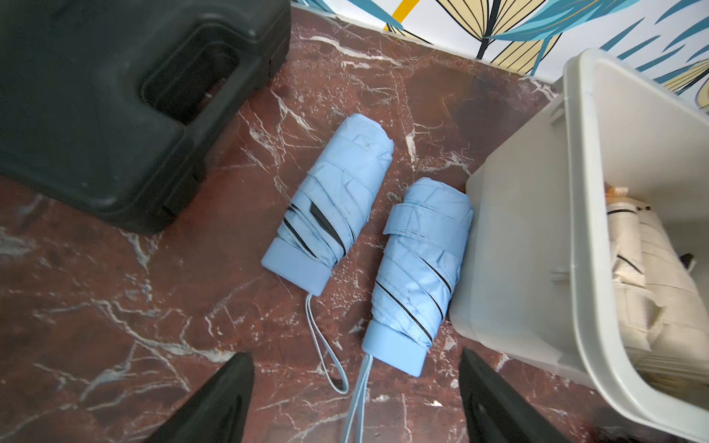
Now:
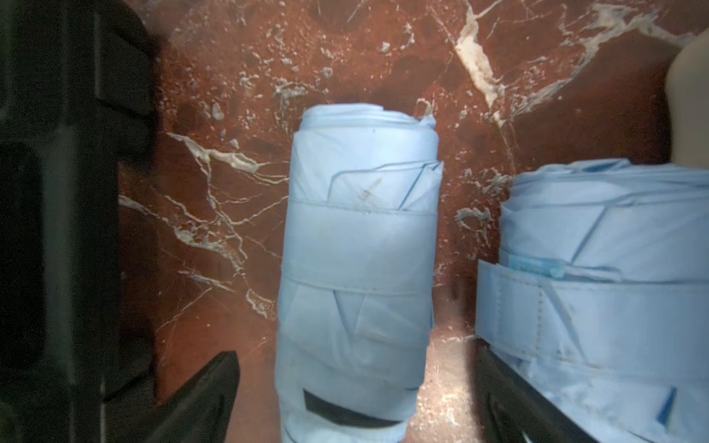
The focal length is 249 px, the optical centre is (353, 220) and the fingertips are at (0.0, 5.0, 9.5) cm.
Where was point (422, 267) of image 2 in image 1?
[375, 184]
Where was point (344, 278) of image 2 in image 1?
[348, 167]
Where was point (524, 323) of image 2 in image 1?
[404, 220]
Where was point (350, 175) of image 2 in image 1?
[364, 137]
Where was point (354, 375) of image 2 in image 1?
[338, 207]
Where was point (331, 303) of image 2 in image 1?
[339, 174]
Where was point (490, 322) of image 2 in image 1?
[391, 224]
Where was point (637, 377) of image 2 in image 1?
[435, 244]
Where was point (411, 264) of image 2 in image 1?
[372, 179]
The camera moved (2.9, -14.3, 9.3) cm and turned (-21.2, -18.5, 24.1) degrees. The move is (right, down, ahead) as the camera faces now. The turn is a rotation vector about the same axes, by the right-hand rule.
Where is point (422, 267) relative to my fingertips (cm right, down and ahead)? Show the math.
Match in image 1: (375, 184)
Lens distortion: small
With the camera's turn undone = (375, 184) rotated by (21.2, 18.5, -24.1) degrees = (426, 47)
Parallax in y = 47 - 267 = -220 px
Pixels from centre = 47 - 220 = -173 px
Depth = (focal length × move down - pixels from centre × move ahead) / parallax = (249 × (-14.3) - (-173) × 9.3) / (-220) = (-3560.7 - (-1608.9)) / (-220) = -1951.8 / (-220) = 8.9 cm
Right of the camera = (x - centre x) × depth / focal length = (422 - 353) × 8.9 / 249 = 2.5 cm
Down from the camera = (y - centre y) × depth / focal length = (267 - 220) × 8.9 / 249 = 1.7 cm
From the fingertips = (right, down, depth) - fingertips = (2.5, 1.7, 8.9) - (0.0, 5.0, 9.5) = (2.5, -3.3, -0.6) cm
Between the fingers? no
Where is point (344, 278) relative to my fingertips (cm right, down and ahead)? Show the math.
Match in image 1: (348, 167)
Lens distortion: small
With the camera's turn undone = (348, 167) rotated by (21.2, 18.5, -24.1) degrees = (387, 45)
Parallax in y = 45 - 278 = -233 px
Pixels from centre = 45 - 220 = -175 px
Depth = (focal length × move down - pixels from centre × move ahead) / parallax = (249 × (-14.3) - (-175) × 9.3) / (-233) = (-3560.7 - (-1627.5)) / (-233) = -1933.2 / (-233) = 8.3 cm
Right of the camera = (x - centre x) × depth / focal length = (344 - 353) × 8.3 / 249 = -0.3 cm
Down from the camera = (y - centre y) × depth / focal length = (278 - 220) × 8.3 / 249 = 1.9 cm
From the fingertips = (right, down, depth) - fingertips = (-0.3, 1.9, 8.3) - (0.0, 5.0, 9.5) = (-0.3, -3.1, -1.2) cm
Between the fingers? no
